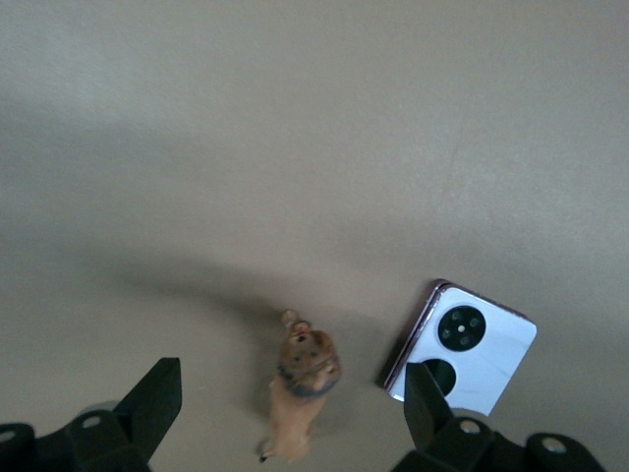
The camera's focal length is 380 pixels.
the phone at <471, 345> side relative to gripper (left/right) ... right
range to the lion statue at <306, 366> from gripper tips ... 3.0 cm
the phone at <471, 345> depth value ... 24.7 cm
